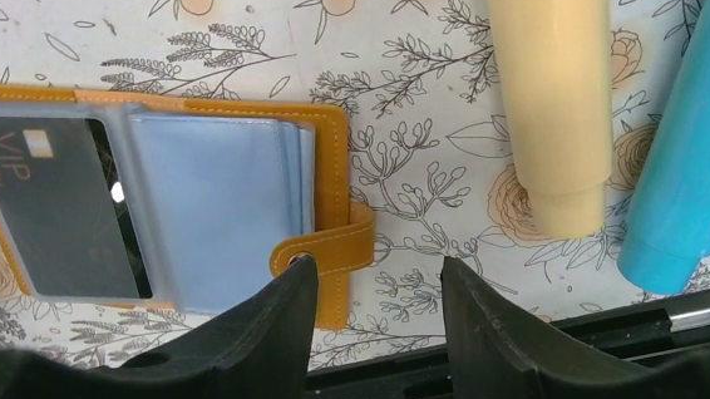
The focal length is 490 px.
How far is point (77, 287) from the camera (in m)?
0.220
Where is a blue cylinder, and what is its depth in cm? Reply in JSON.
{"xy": [703, 103], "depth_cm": 14.3}
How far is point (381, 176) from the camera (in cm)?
19.1
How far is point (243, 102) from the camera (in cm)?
17.8
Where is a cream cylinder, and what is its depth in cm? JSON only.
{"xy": [546, 65], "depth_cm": 13.7}
